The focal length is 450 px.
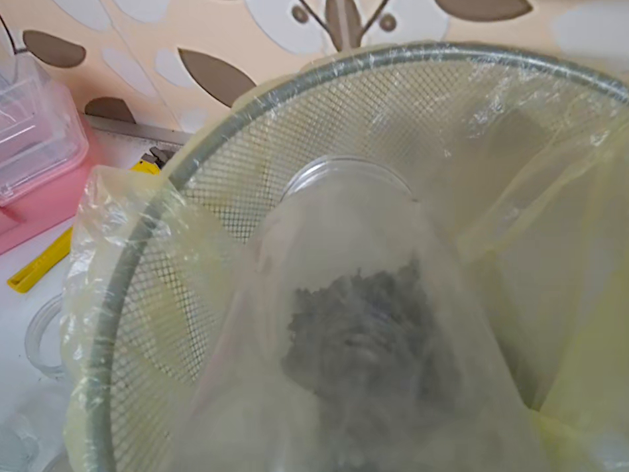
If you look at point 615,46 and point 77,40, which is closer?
point 615,46

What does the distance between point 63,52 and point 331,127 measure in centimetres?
55.5

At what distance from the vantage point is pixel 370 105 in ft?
0.826

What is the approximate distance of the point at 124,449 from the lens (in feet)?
0.550

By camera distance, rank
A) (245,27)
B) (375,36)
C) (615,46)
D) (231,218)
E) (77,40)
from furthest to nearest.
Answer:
(77,40) → (245,27) → (375,36) → (615,46) → (231,218)

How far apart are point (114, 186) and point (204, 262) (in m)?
0.052

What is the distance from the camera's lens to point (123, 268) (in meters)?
0.195

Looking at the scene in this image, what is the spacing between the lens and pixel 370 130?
0.259 metres

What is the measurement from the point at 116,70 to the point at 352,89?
49.7cm

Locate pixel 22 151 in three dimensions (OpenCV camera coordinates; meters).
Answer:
(-0.330, -0.089, 0.552)

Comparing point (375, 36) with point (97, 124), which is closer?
point (375, 36)

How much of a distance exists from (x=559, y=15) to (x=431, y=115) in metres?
0.203

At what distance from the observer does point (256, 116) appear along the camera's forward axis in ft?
0.766

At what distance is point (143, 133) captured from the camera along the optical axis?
701mm

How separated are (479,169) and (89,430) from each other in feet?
0.700

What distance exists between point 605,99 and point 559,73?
25 mm

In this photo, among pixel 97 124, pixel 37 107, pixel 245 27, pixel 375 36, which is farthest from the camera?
pixel 97 124

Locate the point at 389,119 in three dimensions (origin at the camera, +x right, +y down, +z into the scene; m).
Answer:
(0.044, -0.062, 0.254)

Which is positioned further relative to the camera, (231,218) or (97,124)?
(97,124)

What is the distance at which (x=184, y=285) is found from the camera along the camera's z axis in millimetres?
218

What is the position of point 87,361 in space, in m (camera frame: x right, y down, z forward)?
(-0.085, 0.045, 0.177)

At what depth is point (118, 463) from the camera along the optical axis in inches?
6.38

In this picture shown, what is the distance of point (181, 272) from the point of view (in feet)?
0.712
